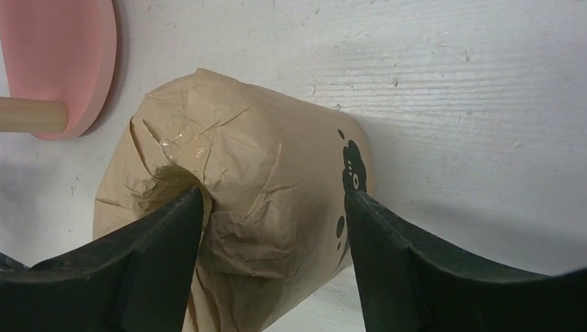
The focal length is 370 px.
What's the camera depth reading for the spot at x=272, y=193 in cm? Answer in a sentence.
Its depth is about 12.6 centimeters.
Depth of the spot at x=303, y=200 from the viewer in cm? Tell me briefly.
Estimated at 13.3 centimeters.
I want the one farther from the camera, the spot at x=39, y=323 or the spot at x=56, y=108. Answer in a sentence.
It's the spot at x=56, y=108.
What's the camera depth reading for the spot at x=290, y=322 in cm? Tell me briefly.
Estimated at 25.9 centimeters.
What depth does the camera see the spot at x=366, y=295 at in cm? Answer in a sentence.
I'd estimate 11.7 centimeters.
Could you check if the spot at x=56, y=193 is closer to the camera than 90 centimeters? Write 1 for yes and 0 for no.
1
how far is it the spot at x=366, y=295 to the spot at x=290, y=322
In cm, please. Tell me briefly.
Just about 15.9 centimeters.
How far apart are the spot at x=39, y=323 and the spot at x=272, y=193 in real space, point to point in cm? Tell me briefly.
Estimated: 8.1 centimeters.
